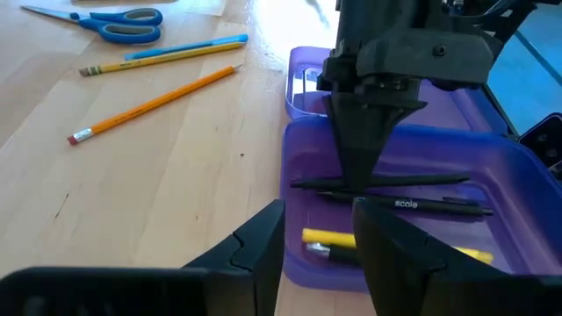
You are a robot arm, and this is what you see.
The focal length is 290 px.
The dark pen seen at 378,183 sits 25.0 centimeters from the camera.
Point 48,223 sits 21.2 centimeters from the camera.
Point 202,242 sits 21.6 centimeters from the camera.
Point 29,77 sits 29.8 centimeters from the camera.
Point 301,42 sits 39.5 centimeters from the camera.
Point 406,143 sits 27.0 centimeters from the camera.
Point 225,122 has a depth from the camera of 28.9 centimeters.
